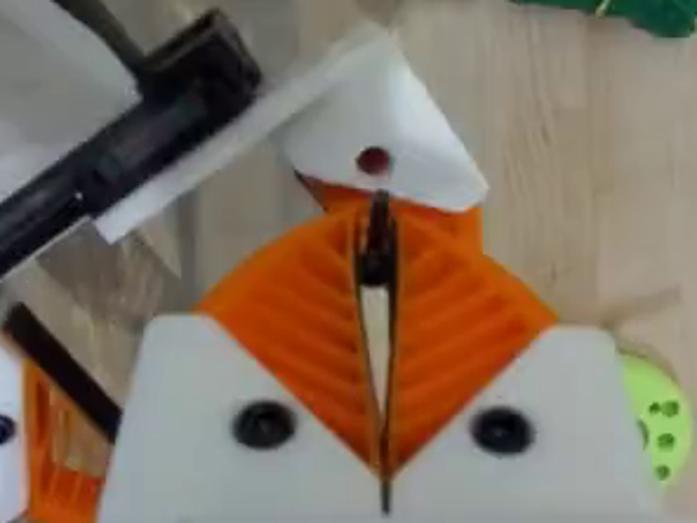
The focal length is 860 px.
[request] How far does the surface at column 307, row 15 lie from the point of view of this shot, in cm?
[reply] Close to 38.5 cm.
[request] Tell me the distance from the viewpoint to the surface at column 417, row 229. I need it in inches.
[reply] About 7.2 in.
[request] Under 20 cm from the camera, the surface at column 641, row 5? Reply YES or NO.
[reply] NO
